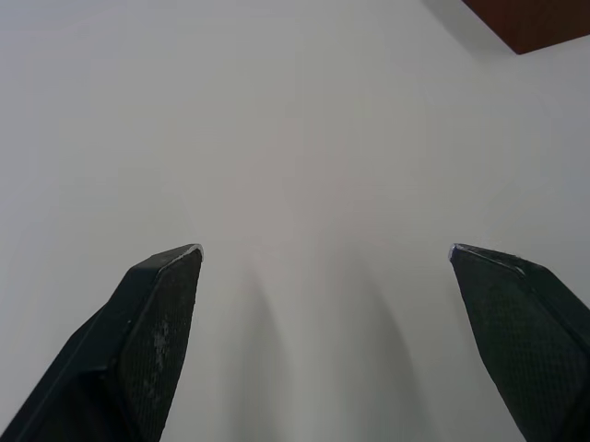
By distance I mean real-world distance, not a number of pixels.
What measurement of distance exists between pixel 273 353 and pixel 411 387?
0.048 meters

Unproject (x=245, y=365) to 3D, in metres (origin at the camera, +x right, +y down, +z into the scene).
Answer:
(-0.017, 0.051, 0.130)

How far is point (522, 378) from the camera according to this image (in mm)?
70

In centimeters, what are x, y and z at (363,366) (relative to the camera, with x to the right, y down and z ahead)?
(2.4, 5.0, 12.5)

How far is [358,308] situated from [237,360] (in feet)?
0.156

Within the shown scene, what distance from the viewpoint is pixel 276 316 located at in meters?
0.138

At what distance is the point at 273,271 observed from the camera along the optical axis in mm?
148

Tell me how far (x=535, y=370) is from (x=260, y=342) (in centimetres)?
9.0

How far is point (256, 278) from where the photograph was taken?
14.7 cm

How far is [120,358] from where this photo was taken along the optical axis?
56 mm

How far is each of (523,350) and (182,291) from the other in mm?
71

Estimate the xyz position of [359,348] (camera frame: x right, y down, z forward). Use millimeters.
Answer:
(23, 45, 128)

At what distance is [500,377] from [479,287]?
19 mm

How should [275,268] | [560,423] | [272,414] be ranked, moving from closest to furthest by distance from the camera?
[560,423]
[272,414]
[275,268]

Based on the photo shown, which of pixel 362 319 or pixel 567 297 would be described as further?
pixel 362 319

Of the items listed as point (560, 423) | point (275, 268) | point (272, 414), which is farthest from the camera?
point (275, 268)

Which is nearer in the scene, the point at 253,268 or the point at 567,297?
the point at 567,297

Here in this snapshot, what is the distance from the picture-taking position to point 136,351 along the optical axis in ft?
0.197

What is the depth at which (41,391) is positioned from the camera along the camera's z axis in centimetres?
5.4

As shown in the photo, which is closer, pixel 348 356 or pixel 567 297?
pixel 567 297

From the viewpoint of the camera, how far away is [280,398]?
123 millimetres

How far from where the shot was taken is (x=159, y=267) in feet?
0.242
